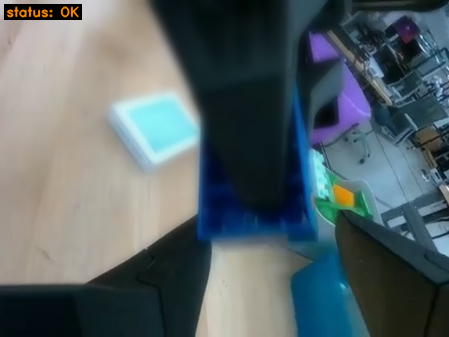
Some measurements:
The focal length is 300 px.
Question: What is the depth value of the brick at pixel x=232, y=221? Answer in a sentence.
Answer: By my estimate, the brick at pixel x=232, y=221 is 8.7 cm from the camera.

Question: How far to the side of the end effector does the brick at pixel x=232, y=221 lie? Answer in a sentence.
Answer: The lateral move that lines the hand up with the brick at pixel x=232, y=221 is 1.4 cm left.

